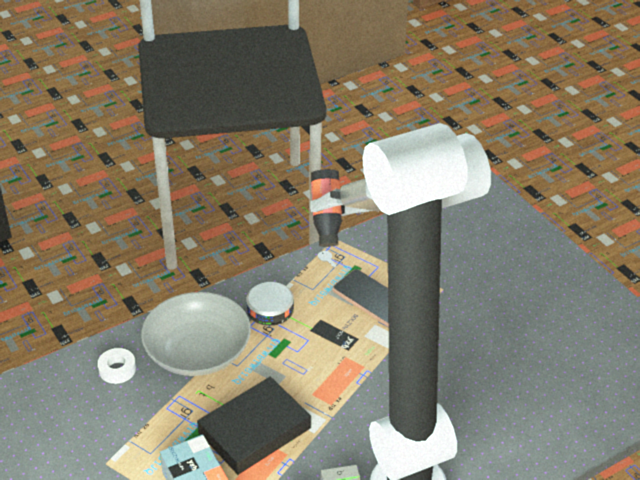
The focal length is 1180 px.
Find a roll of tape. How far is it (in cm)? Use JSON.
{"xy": [115, 358], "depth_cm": 204.9}
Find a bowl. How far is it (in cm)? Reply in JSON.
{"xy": [196, 333], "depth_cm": 210.3}
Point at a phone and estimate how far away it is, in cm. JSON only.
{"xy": [364, 294], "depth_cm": 217.2}
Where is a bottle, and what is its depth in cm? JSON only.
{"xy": [327, 216], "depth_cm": 179.8}
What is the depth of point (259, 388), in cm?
197.1
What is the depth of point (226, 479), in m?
1.807
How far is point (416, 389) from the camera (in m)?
1.655
